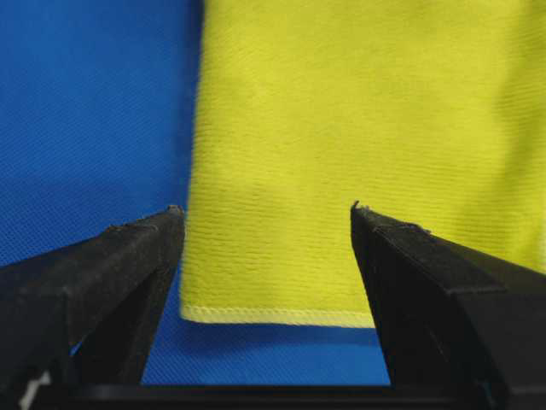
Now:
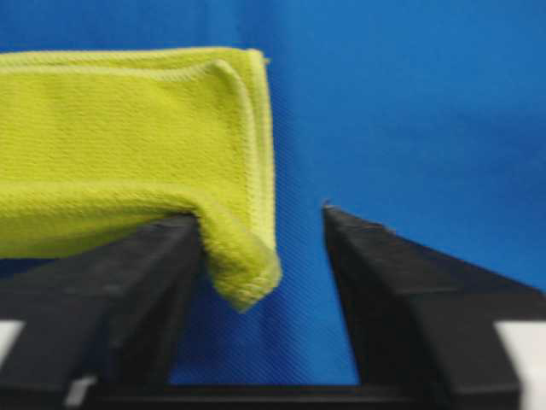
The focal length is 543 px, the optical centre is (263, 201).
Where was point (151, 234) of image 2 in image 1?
on the gripper
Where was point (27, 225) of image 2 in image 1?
out of view
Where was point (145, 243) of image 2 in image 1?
on the gripper
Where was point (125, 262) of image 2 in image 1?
on the gripper
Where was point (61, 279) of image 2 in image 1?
on the gripper
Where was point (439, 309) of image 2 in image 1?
on the gripper
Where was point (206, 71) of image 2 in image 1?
out of view
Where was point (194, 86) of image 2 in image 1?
out of view
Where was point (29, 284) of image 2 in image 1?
on the gripper
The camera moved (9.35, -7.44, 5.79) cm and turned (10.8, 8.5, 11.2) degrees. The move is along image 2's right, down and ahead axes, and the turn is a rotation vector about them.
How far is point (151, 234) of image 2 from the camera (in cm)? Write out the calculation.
Same point in image 1: it moves with the camera, so can't triangulate
Estimated depth ≈ 12.2 cm
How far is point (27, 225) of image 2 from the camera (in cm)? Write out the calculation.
Same point in image 1: out of view, so can't triangulate
Estimated depth ≈ 14.5 cm
